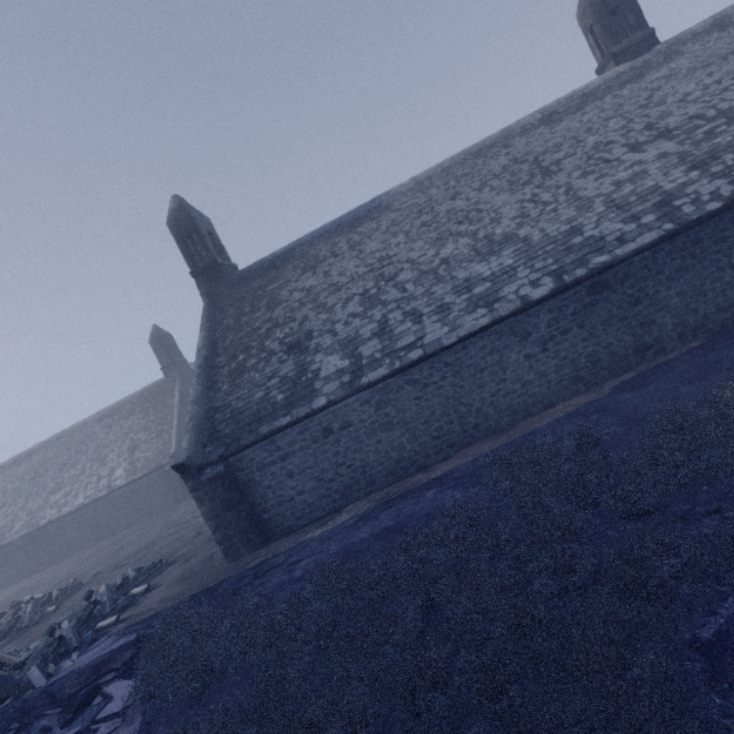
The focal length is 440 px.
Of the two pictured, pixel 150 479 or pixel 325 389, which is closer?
pixel 325 389

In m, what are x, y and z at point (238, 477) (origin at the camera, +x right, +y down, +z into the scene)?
(-3.70, 3.19, 13.23)

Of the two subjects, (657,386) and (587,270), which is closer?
(657,386)

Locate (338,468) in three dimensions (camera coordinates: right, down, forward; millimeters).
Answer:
(-798, 2898, 12807)

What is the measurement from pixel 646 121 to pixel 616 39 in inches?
209

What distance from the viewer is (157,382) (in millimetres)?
37493

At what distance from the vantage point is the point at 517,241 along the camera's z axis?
42.4 ft

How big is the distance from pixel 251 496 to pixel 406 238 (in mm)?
9809

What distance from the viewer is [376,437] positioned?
1255 cm

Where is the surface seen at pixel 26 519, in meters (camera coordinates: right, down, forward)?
(-24.60, 11.03, 34.04)

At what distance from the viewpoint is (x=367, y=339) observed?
13269 millimetres

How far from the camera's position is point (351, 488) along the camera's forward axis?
12.8 m

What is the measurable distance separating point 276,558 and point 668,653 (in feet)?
31.6

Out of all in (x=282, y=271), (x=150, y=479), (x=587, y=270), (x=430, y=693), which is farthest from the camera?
(x=150, y=479)

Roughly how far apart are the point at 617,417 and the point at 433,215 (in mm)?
9680

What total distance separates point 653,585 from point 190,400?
1358 centimetres

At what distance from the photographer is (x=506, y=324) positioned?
11728mm

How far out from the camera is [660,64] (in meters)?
15.7

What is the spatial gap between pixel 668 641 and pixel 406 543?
4.68 meters

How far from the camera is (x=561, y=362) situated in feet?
38.2

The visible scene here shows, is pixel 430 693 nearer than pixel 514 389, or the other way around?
pixel 430 693

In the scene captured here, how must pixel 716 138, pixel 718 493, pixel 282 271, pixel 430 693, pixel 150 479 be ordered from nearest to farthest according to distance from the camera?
pixel 430 693
pixel 718 493
pixel 716 138
pixel 282 271
pixel 150 479

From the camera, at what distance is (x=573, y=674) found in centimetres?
382
